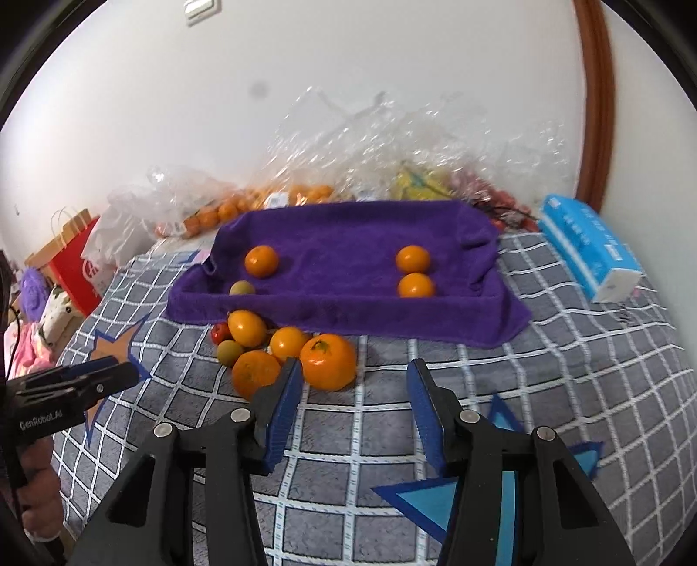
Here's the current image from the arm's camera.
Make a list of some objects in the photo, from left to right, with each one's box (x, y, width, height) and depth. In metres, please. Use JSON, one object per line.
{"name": "clear plastic bag", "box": [108, 167, 141, 70], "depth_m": 0.365}
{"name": "purple cloth-covered tray", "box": [166, 201, 365, 147], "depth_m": 0.305}
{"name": "orange fruit", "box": [183, 216, 18, 22], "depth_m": 0.434}
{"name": "orange fruit", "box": [196, 206, 23, 25], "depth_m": 0.453}
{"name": "small red fruit", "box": [210, 323, 22, 23], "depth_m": 0.233}
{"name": "orange fruit", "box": [217, 199, 22, 24], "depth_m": 0.464}
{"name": "small green fruit", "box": [217, 340, 27, 27], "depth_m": 0.218}
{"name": "orange fruit", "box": [228, 310, 39, 38], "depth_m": 0.227}
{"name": "small green fruit", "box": [229, 280, 27, 15], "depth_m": 0.269}
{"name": "orange fruit", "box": [231, 350, 50, 51], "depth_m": 0.186}
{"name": "orange fruit", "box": [244, 245, 35, 33], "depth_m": 0.299}
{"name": "orange fruit", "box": [270, 327, 39, 36], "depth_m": 0.210}
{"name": "orange fruit", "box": [300, 334, 56, 57], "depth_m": 0.181}
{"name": "orange fruit", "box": [396, 245, 35, 29], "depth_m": 0.272}
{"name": "orange fruit", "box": [398, 273, 37, 24], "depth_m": 0.239}

